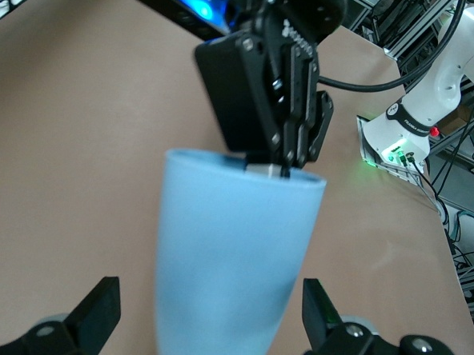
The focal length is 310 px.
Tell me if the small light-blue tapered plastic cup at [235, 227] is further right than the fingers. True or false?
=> True
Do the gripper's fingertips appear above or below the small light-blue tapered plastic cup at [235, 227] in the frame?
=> Below
